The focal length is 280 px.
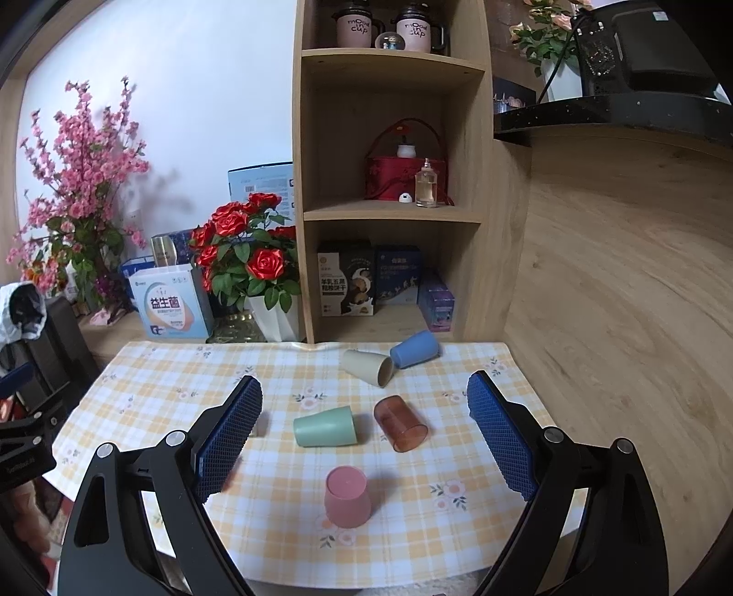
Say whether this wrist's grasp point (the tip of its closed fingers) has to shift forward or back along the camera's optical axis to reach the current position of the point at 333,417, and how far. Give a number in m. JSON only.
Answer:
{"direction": "forward", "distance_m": 0.327}

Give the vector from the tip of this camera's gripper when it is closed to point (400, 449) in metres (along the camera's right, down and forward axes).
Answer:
(0.067, 0.219, 0.321)

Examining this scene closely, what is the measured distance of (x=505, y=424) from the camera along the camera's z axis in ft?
0.262

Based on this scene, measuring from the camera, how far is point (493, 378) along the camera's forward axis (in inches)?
24.63

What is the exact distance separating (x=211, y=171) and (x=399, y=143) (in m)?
0.664

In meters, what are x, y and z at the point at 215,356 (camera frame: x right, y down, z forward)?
(-0.402, 0.144, 0.695)

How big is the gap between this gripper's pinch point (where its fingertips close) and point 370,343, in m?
0.626

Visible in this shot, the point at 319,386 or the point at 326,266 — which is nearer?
the point at 319,386

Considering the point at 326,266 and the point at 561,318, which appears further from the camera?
the point at 326,266

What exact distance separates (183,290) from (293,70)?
0.673 metres

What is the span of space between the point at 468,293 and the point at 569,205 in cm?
35.9

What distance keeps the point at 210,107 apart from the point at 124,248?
724mm

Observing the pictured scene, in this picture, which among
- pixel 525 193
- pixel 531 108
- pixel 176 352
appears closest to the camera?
pixel 531 108

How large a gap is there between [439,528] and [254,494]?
299 millimetres

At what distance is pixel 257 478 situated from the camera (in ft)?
1.295

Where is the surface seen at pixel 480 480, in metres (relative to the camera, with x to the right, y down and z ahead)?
(0.204, 0.303, 0.387)

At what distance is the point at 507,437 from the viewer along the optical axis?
7.7 centimetres

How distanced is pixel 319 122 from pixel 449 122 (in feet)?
1.356

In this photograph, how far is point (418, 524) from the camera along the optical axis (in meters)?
0.328

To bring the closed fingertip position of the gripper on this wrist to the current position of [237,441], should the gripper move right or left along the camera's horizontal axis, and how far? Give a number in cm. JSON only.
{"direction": "left", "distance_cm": 4.7}

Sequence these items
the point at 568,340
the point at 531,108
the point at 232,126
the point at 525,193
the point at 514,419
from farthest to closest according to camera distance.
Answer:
the point at 232,126, the point at 525,193, the point at 568,340, the point at 531,108, the point at 514,419

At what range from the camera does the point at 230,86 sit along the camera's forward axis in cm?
69.3

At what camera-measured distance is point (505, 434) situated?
7.9 centimetres

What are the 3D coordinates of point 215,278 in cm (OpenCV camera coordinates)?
(-32.9, -5.8, 57.4)

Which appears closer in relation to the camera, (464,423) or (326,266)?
(464,423)

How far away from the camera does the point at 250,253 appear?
56.4cm

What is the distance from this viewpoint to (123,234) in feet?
2.838
